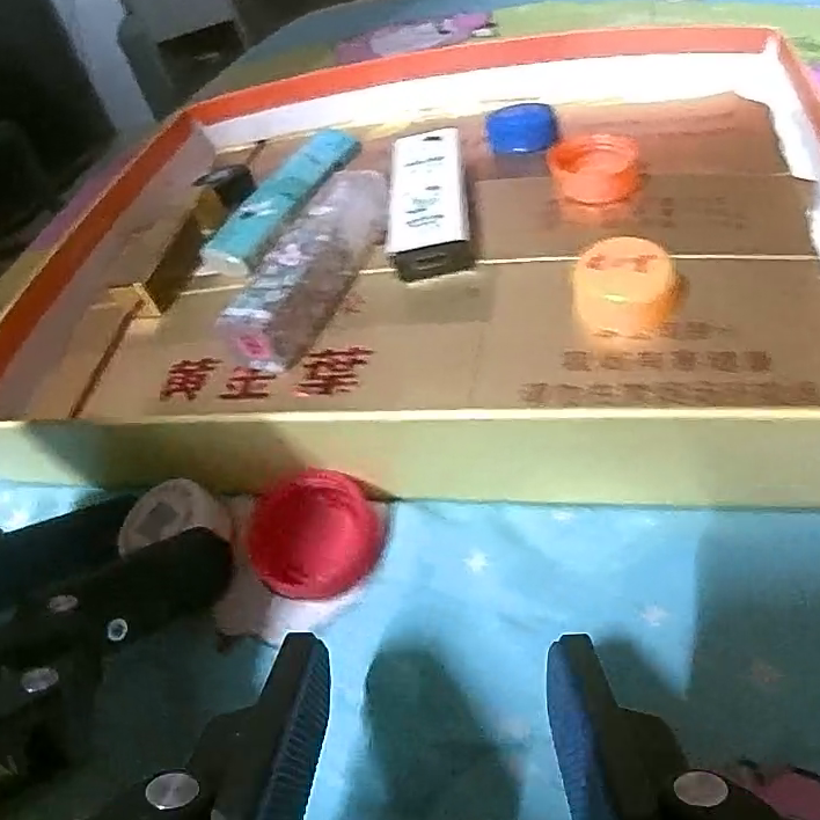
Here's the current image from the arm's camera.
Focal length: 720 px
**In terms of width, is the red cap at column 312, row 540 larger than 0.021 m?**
yes

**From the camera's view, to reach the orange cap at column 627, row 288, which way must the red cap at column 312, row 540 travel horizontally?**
right

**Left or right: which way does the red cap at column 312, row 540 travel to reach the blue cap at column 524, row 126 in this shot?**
right

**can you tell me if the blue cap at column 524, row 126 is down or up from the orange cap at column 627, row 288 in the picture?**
up

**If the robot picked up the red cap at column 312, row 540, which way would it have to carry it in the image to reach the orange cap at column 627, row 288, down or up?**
up

